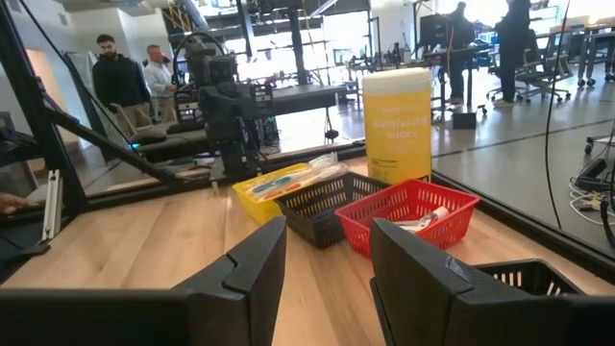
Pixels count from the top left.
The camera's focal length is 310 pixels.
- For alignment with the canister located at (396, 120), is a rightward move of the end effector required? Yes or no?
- yes
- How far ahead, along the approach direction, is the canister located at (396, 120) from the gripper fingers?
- 15.0 in or so.
